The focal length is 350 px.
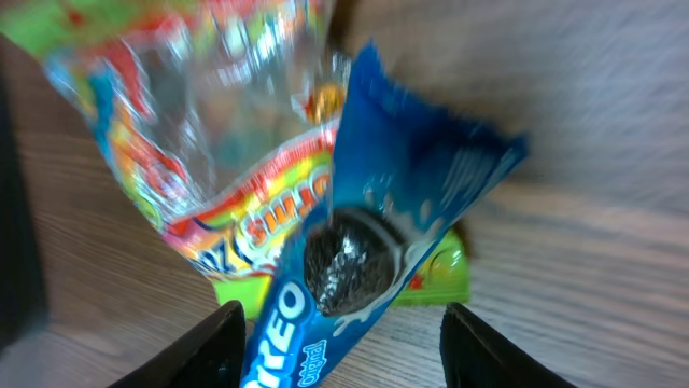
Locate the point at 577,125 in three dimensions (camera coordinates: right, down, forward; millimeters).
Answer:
(84, -24, 123)

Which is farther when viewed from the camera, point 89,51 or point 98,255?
point 98,255

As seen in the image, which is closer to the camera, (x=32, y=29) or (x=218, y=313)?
(x=218, y=313)

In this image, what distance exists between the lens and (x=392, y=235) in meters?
0.11

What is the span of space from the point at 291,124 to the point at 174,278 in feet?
0.51

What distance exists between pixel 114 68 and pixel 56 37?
3.0 cm

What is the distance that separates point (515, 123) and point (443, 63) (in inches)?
1.44

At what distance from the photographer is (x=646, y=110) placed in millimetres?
115

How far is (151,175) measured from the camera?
0.14 meters

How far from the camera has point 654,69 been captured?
0.368 feet

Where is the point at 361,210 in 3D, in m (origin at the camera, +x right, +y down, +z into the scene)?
(0.006, 0.006, 0.107)

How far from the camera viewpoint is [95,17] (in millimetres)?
133

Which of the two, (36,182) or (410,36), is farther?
(36,182)

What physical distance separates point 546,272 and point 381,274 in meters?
0.07

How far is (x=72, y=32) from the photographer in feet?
0.44

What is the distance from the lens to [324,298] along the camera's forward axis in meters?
0.12

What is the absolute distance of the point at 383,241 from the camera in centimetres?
11.0

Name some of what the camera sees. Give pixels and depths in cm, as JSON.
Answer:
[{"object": "blue Oreo pack", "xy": [355, 268], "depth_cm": 11.3}, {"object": "colourful gummy bag", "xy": [225, 140], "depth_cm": 13.2}]
